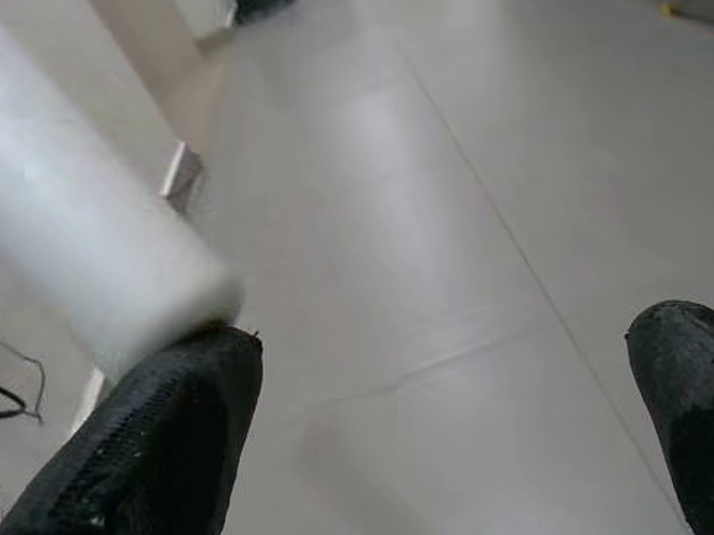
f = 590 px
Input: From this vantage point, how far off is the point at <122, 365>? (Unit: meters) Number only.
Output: 0.088
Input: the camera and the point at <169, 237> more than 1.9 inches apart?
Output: yes
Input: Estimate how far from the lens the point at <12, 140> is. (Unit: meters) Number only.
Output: 0.100
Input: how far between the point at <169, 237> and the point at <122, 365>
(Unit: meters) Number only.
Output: 0.021
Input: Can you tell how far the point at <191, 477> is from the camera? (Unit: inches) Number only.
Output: 2.8
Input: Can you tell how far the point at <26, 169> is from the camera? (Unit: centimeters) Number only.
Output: 9.7
